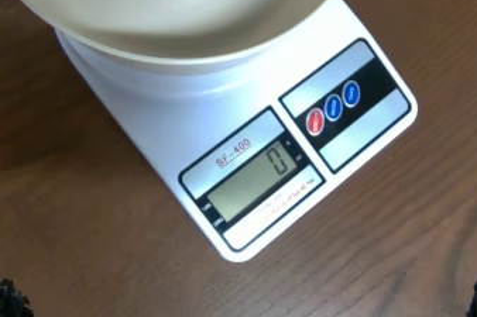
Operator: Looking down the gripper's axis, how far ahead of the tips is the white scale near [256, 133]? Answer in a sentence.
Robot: In the gripper's forward direction, the gap from the tips to the white scale near [256, 133] measures 17.0 cm.
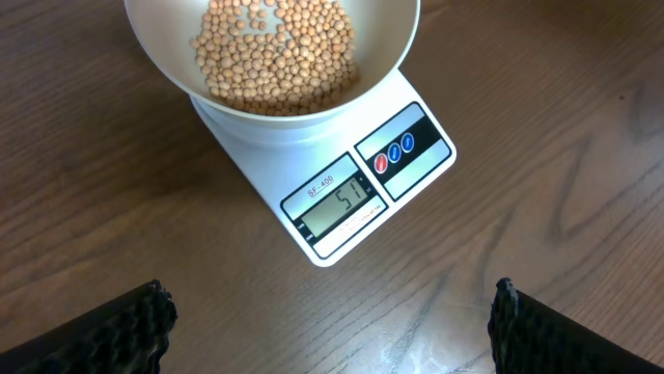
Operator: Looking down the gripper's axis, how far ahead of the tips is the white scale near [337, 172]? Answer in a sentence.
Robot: In the gripper's forward direction, the gap from the tips to the white scale near [337, 172] measures 16.8 cm.
